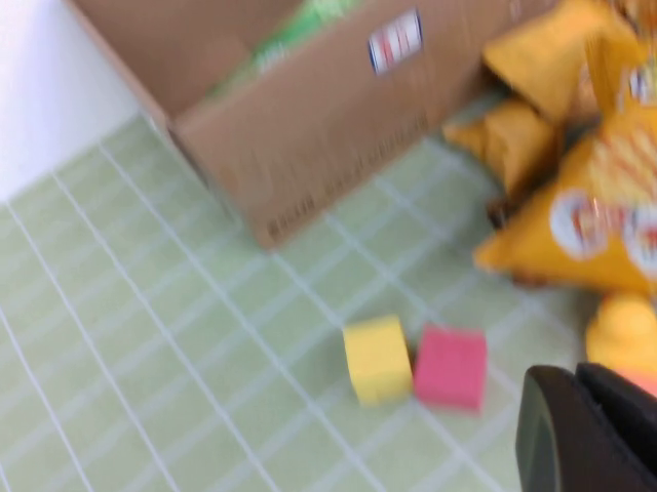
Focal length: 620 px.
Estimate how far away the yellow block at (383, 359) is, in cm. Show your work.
Physical span ~ 3.6 cm
Edges: (347, 367), (407, 354)
Span in the image = sqrt((407 - 347)**2 + (367 - 354)**2) = 61 px
Distance from the camera = focal length * physical span / span in the image = 620 * 3.6 / 61 = 36.6 cm
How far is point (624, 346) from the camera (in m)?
0.332
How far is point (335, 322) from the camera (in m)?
0.419
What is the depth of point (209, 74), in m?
0.553
